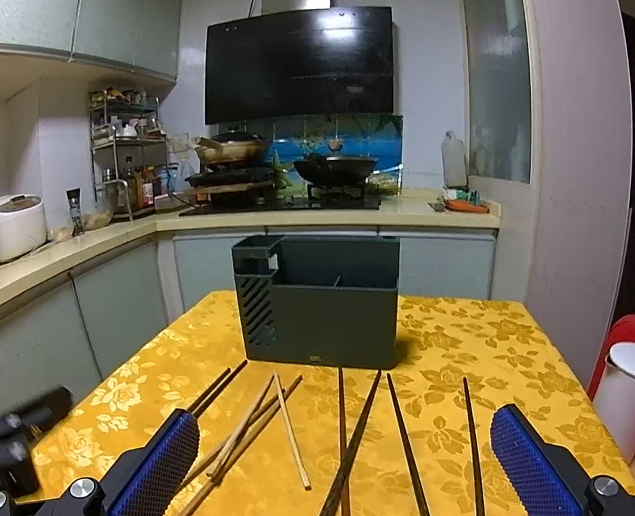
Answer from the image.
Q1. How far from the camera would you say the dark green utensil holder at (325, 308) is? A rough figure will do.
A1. 44 cm.

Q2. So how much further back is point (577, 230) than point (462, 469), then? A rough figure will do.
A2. 49 cm.

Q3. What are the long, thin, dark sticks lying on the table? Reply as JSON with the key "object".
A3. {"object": "chopsticks"}

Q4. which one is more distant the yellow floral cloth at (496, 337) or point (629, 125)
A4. Point (629, 125).

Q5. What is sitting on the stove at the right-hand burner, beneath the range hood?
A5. A dark wok

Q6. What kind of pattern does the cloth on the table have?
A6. A floral pattern

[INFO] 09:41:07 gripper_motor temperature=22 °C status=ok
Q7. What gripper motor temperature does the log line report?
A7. The log line reports a gripper motor temperature of 22 °C.

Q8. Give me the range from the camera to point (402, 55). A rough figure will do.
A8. 146 cm.

